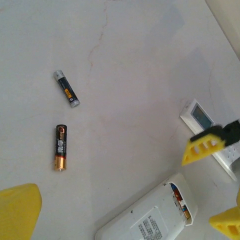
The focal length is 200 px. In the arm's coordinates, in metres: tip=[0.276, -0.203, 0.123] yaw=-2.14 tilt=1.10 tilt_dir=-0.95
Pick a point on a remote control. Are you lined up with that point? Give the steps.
Remote control: at (144, 222)
Spot straight below the gripper: (66, 211)
Offset right in the image ≈ 0.072 m
Offset up in the image ≈ -0.007 m
Image right, in the arm's axes = (cos(yaw), sin(yaw)) = (cos(-2.14), sin(-2.14)) = (-0.539, -0.842)
Image up, in the arm's axes = (-sin(yaw), cos(yaw)) = (0.842, -0.539)
Move = offset right × image right + offset up × image up = 0.072 × (-0.539, -0.842) + (-0.007) × (0.842, -0.539) = (-0.045, -0.057) m
Goal = tip + move = (0.276, -0.203) + (-0.045, -0.057) = (0.231, -0.260) m
Length of the move = √((-0.045)² + (-0.057)²) = 0.073 m
Lined up (within 0.02 m)? 0.073 ≥ 0.02, so no
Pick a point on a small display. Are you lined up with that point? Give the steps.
Small display: at (203, 117)
Spot straight below the gripper: (66, 211)
Offset right in the image ≈ 0.198 m
Offset up in the image ≈ 0.152 m
Image right, in the arm's axes = (cos(yaw), sin(yaw)) = (cos(-2.14), sin(-2.14)) = (-0.539, -0.842)
Image up, in the arm's axes = (-sin(yaw), cos(yaw)) = (0.842, -0.539)
Move = offset right × image right + offset up × image up = 0.198 × (-0.539, -0.842) + 0.152 × (0.842, -0.539) = (0.021, -0.249) m
Goal = tip + move = (0.276, -0.203) + (0.021, -0.249) = (0.297, -0.452) m
Length of the move = √(0.021² + (-0.249)²) = 0.250 m
Lined up (within 0.02 m)? 0.250 ≥ 0.02, so no
